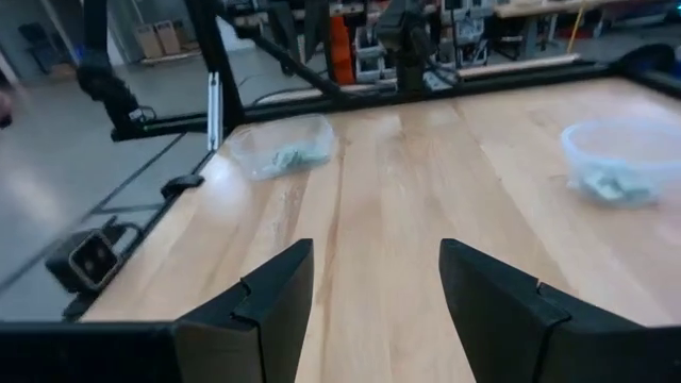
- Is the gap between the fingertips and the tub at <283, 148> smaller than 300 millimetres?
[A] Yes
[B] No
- B
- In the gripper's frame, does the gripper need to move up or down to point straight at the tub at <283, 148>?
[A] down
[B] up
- A
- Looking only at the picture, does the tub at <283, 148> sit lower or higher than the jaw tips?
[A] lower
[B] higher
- B
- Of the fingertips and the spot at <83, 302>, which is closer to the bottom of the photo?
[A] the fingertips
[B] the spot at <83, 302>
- B
